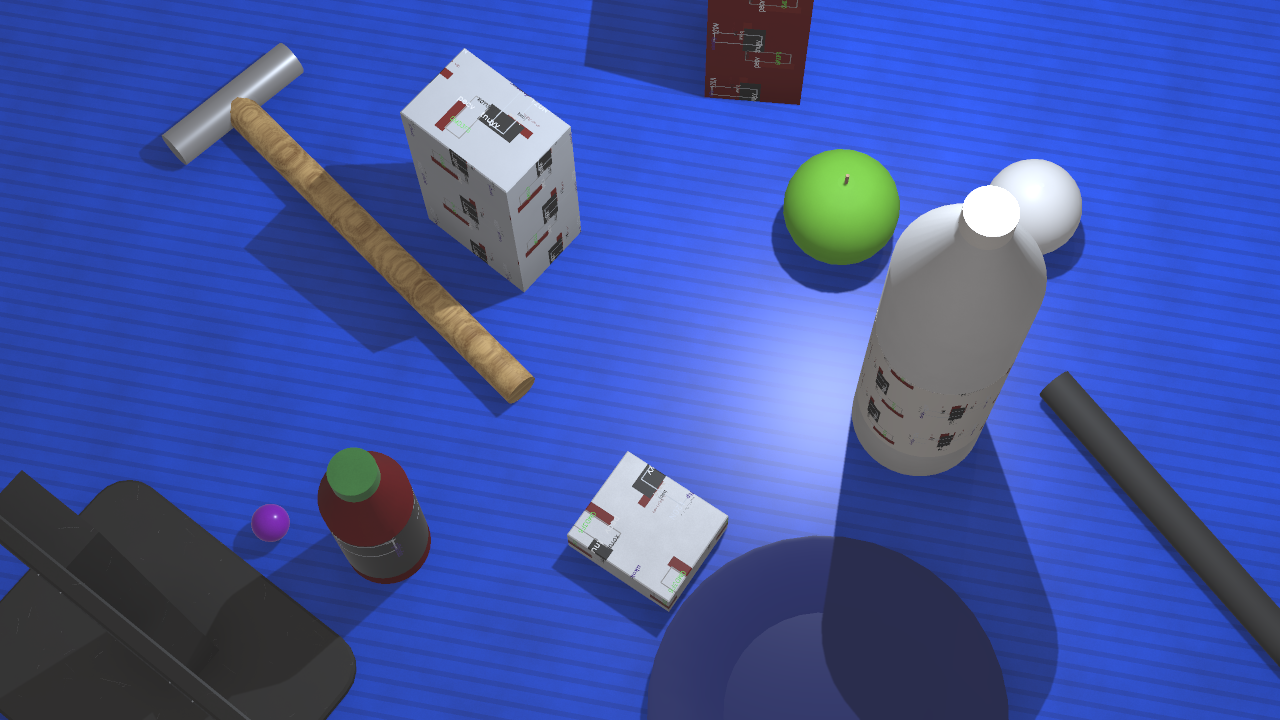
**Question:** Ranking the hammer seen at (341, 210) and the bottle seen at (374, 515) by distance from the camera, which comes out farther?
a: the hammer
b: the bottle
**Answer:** a

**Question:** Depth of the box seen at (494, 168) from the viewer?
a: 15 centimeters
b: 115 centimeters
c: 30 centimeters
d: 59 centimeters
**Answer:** b

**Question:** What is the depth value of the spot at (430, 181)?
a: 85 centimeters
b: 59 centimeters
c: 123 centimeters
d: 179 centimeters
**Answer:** c

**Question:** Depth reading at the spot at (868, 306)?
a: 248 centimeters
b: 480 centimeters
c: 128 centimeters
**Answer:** c

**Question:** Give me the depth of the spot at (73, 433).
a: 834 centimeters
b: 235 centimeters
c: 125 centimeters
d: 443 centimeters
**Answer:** c

